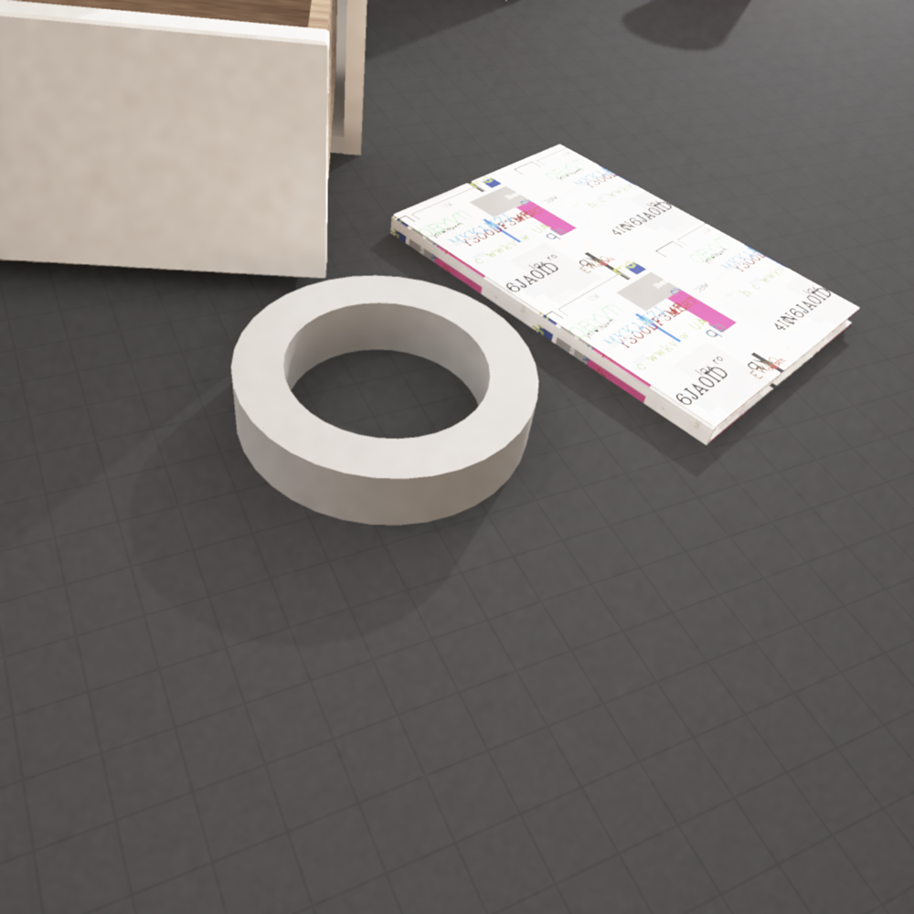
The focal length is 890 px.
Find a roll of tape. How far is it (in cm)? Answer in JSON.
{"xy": [371, 464], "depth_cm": 29.4}
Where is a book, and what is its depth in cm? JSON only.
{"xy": [629, 285], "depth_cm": 40.8}
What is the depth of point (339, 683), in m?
0.26
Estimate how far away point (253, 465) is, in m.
0.32
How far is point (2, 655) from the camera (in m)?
0.26
